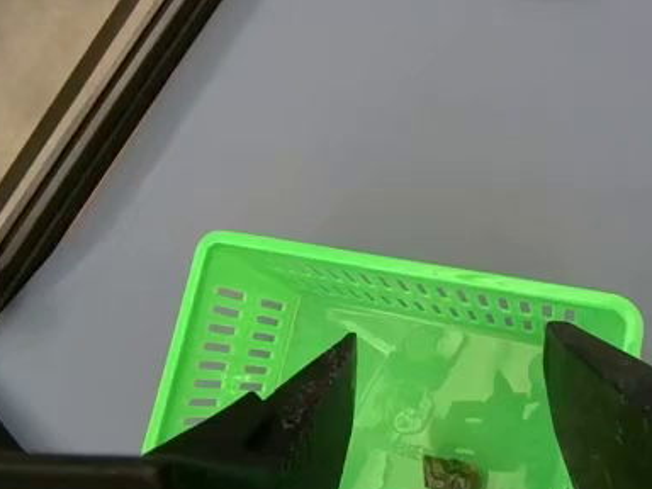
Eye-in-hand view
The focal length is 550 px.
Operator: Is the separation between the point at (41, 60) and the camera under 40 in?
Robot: no
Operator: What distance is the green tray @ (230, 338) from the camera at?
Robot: Looks like 8.7 in.
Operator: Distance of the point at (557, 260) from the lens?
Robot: It's 8.3 in away.
